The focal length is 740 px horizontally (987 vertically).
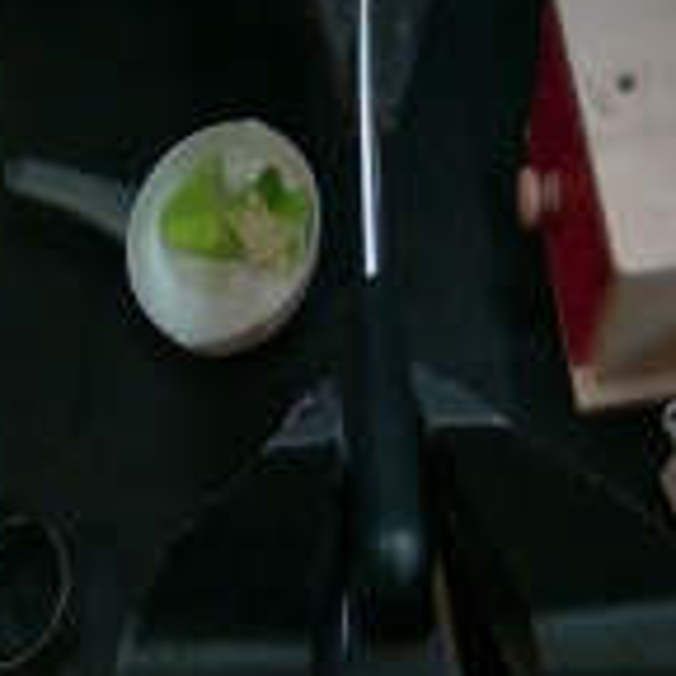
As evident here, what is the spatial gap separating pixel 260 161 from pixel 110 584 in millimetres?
211

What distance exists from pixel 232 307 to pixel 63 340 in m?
0.112

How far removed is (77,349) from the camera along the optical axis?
1.525ft

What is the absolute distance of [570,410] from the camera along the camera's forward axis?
1.368 feet

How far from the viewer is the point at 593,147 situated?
339 millimetres

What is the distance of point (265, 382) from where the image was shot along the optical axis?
0.443 m

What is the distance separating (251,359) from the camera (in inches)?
17.72

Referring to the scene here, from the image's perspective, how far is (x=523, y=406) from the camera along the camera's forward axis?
16.58 inches

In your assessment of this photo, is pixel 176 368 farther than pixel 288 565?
Yes

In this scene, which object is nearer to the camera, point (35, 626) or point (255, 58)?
point (35, 626)

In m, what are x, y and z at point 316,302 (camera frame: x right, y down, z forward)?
(-0.013, -0.016, 0.461)

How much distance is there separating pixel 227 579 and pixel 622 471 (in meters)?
0.362

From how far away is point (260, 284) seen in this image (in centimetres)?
45.5

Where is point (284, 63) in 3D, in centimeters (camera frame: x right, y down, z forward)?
(-4.0, -15.3, 54.7)

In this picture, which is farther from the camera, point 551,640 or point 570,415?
point 570,415

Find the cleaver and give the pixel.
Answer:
(368,171)

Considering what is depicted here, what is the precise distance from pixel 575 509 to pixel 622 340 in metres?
0.298

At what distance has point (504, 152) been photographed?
0.494 meters
